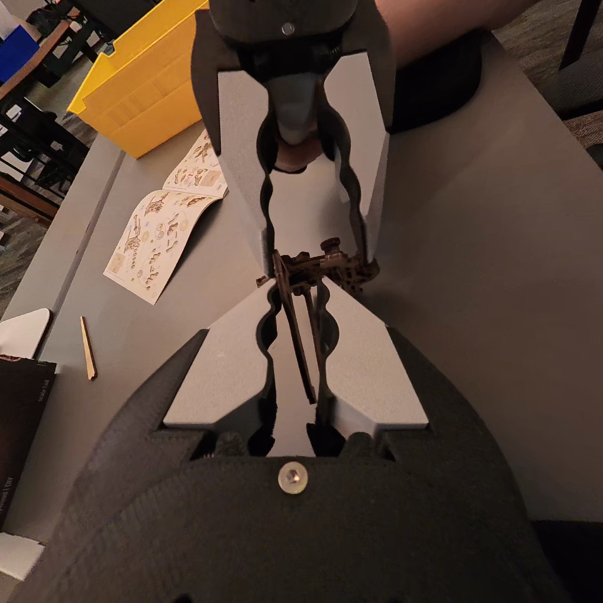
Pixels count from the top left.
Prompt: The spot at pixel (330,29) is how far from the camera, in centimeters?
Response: Maybe 12.0 centimeters.

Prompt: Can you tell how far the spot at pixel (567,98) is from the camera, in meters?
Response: 0.302 meters.

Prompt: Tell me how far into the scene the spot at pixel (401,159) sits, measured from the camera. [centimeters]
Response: Roughly 22.5 centimeters from the viewpoint.

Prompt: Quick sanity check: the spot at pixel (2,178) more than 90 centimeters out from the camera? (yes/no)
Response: yes

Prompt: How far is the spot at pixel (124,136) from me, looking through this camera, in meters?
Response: Depth: 0.429 meters.

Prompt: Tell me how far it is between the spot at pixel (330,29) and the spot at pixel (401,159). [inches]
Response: I'd say 5.1 inches.

